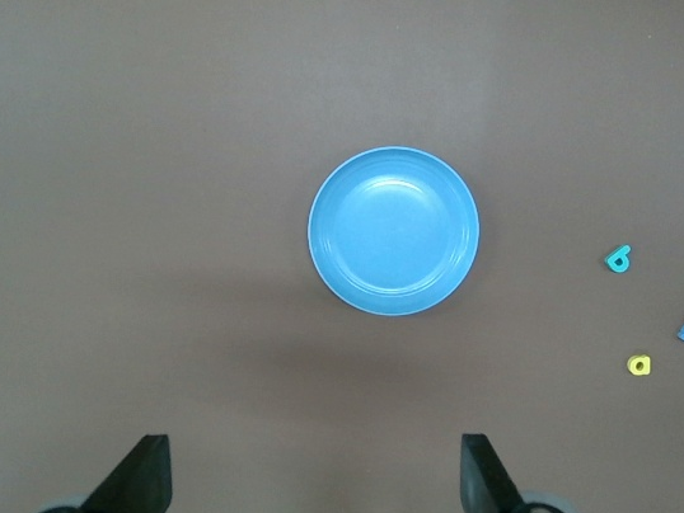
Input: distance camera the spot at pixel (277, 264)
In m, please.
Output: 0.602 m
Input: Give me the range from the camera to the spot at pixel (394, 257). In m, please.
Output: 0.590 m
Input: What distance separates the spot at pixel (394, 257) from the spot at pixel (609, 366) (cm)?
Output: 30.8 cm
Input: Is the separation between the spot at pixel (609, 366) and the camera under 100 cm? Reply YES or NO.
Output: YES
